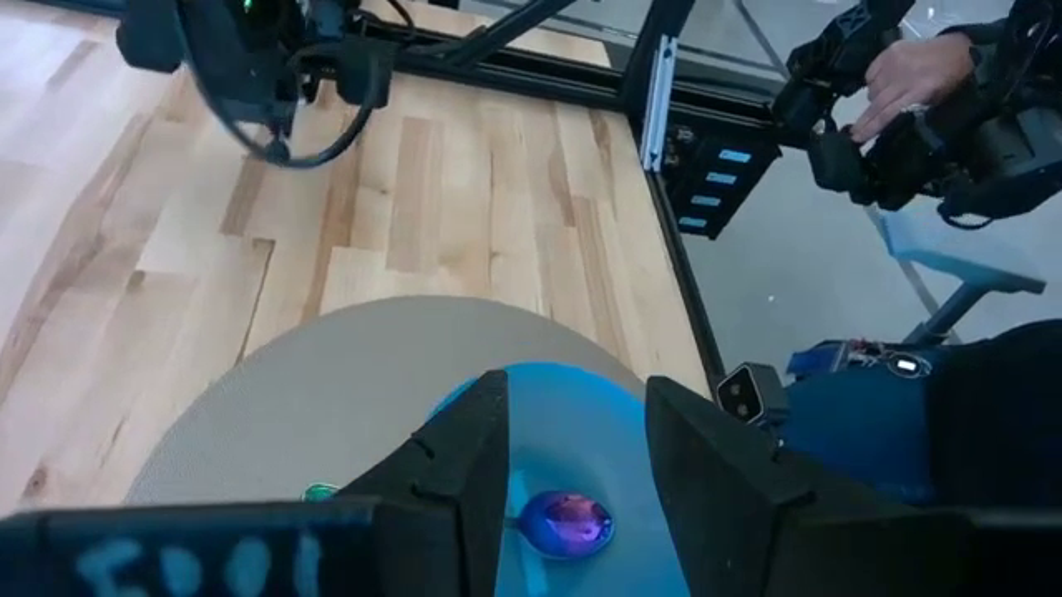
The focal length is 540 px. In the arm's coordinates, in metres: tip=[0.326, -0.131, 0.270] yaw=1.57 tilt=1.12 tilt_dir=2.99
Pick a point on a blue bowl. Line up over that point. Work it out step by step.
Blue bowl: pixel (565, 433)
Spot straight below the gripper: below the picture
Gap right in the picture ~ 0.077 m
Gap up in the picture ~ 0.125 m
Picture right, in the arm's axes = (cos(yaw), sin(yaw)) = (cos(1.57), sin(1.57)) = (0.001, 1.000)
Picture up, in the arm's axes = (-sin(yaw), cos(yaw)) = (-1.000, 0.001)
Move = gap right * picture right + gap up * picture up = 0.077 * (0.001, 1.000) + 0.125 * (-1.000, 0.001) = (-0.125, 0.077) m
New position = tip + move = (0.326, -0.131) + (-0.125, 0.077) = (0.201, -0.054) m
Length of the move = sqrt((-0.125)**2 + 0.077**2) = 0.147 m
Lined up before the move (within 0.02 m)? 0.147 >= 0.02, so no
